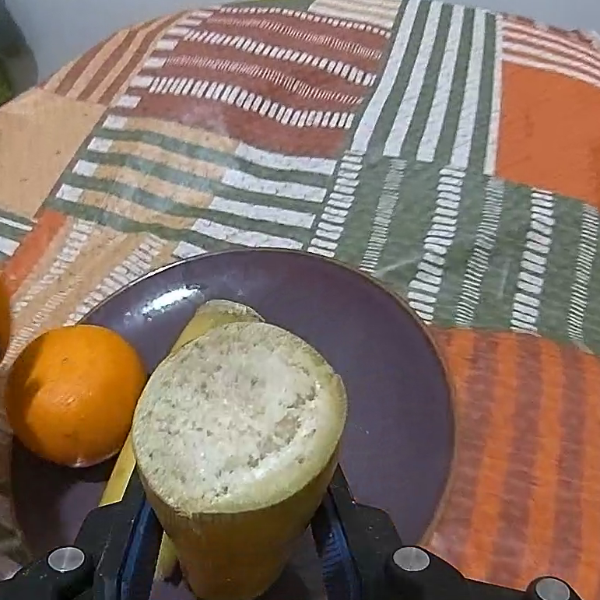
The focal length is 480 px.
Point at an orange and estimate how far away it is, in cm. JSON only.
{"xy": [75, 386], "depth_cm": 17.9}
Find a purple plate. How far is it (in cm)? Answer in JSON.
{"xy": [400, 421], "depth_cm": 17.7}
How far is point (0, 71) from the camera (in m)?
1.233
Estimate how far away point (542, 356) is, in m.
0.199
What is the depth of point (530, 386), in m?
0.189
